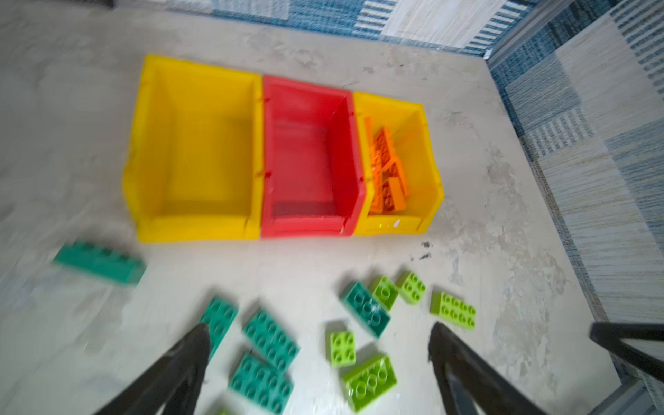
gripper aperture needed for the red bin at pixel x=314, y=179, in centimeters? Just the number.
11.7
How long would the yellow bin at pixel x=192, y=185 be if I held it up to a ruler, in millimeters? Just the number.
181
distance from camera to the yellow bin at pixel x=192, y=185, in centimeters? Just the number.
29.3
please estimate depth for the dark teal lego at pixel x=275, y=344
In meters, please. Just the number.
0.257
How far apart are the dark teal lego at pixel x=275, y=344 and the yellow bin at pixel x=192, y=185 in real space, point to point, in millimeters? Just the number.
204
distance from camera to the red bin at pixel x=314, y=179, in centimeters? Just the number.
34.8
